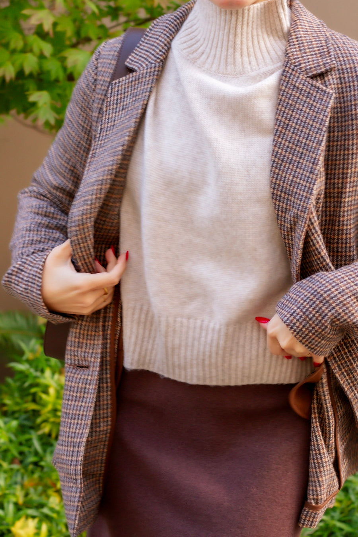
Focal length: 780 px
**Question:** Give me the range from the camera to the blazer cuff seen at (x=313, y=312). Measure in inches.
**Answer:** ~45.0 inches

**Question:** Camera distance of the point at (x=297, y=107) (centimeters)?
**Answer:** ~117.8 centimeters

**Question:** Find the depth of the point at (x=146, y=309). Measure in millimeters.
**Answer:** ~1309 millimeters

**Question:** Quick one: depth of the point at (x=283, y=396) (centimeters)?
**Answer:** ~127.2 centimeters

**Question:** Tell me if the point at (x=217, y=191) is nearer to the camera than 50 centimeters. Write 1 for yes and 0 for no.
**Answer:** 0

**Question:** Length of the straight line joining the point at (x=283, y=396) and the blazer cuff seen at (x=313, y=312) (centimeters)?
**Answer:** ~19.6 centimeters

